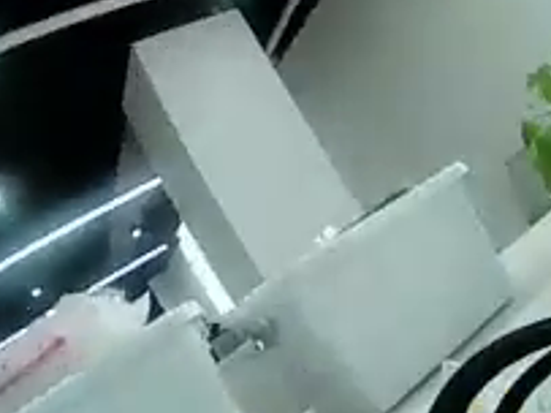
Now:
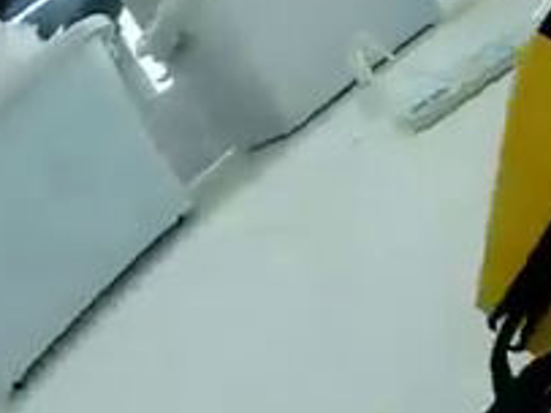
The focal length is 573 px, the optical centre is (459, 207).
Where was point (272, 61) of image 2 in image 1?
[359, 352]
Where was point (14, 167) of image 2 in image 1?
out of view
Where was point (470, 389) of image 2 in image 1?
out of view
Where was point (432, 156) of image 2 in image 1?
out of view
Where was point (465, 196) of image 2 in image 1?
out of view
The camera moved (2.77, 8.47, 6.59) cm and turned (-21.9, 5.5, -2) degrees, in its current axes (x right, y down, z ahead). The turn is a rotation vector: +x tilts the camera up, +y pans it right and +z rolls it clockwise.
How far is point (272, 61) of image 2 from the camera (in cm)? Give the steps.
In image 1: (359, 352)
Lens distortion: too large to triangulate
Estimated depth ≈ 68.4 cm
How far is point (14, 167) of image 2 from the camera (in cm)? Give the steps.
In image 1: out of view, so can't triangulate
Estimated depth ≈ 49.4 cm
